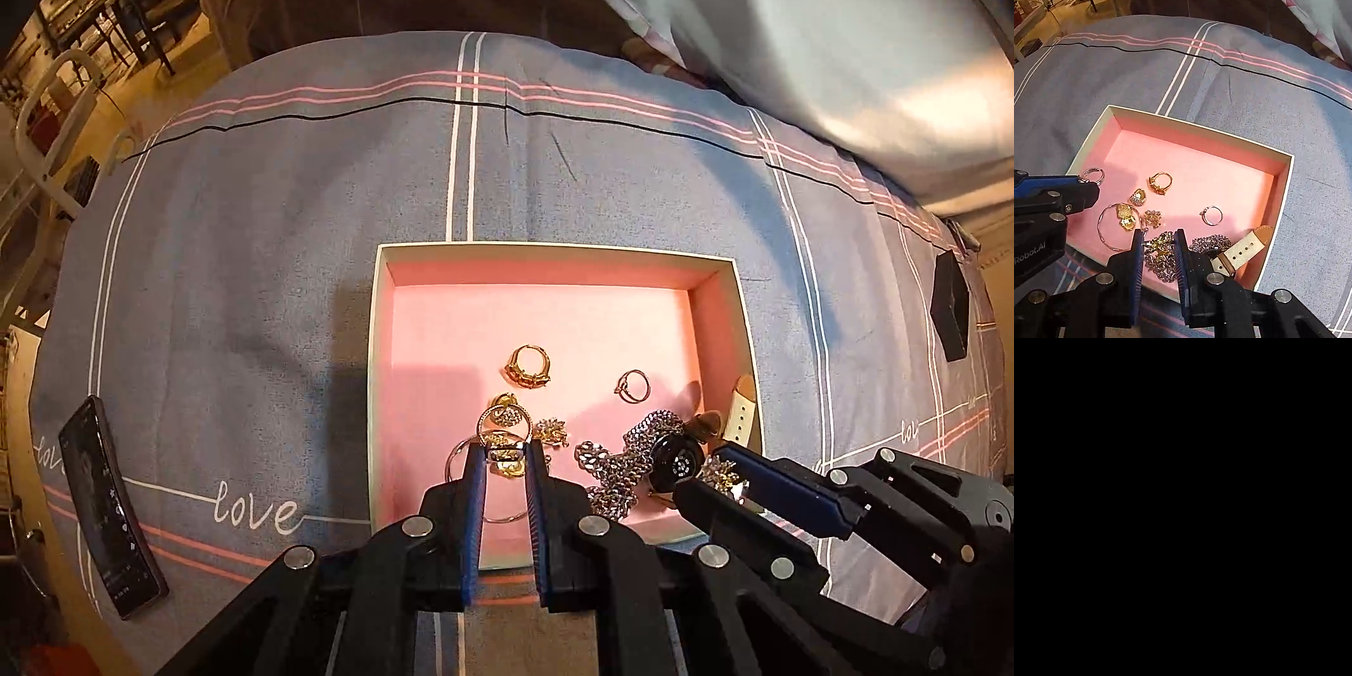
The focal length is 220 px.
Q1. From the camera, how far is point (x=1235, y=299)? Roughly is fine. Tell me briefly.
A1. By my estimate, point (x=1235, y=299) is 3 inches from the camera.

Q2. How much distance separates the camera from the open box at pixel (x=1195, y=129)? Roughly is fine. Answer in a sentence.
A2. The open box at pixel (x=1195, y=129) lies at roughly 8 inches from the camera.

Q3. In terms of distance from the camera, does point (x=1047, y=78) exceed the small gold sparkly ornament at pixel (x=1160, y=246)? Return a boolean.
A3. True

Q4. how about point (x=1079, y=163), is it farther than 10 inches from the camera
Return a boolean.
A4. False

